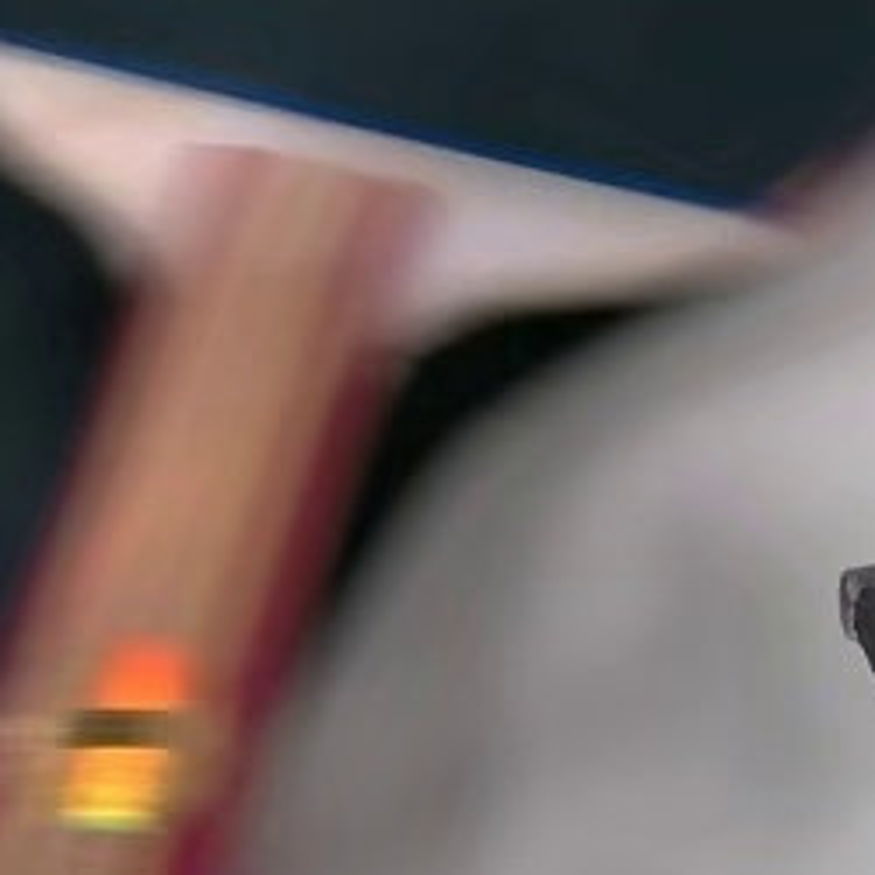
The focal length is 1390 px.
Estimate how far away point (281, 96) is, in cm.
17.4
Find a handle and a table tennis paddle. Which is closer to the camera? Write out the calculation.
Handle: at (127, 705), depth ≈ 14.5 cm
Table tennis paddle: at (362, 138), depth ≈ 17.3 cm
Comparison: 14.5 < 17.3
Closer: handle
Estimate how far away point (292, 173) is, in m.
0.166
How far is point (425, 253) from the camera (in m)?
0.172
